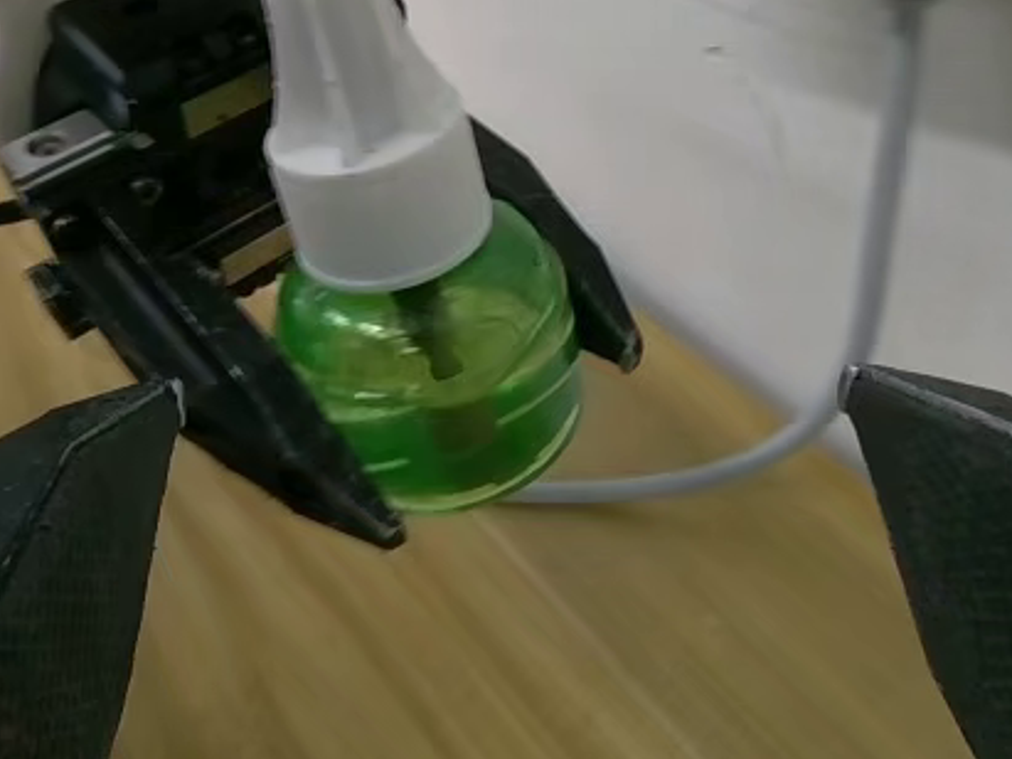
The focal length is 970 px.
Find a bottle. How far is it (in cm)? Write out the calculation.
Position in the image: (424, 319)
Opposite edges: (274, 65), (529, 481)
Size in the image = sqrt((529 - 274)**2 + (481 - 65)**2) = 488 px
True size ~ 7.2 cm
Depth = focal length * true size / size in the image = 970 * 7.2 / 488 = 14.3 cm
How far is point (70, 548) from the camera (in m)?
0.075
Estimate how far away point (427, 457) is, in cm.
14.2
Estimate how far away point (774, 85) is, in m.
0.264
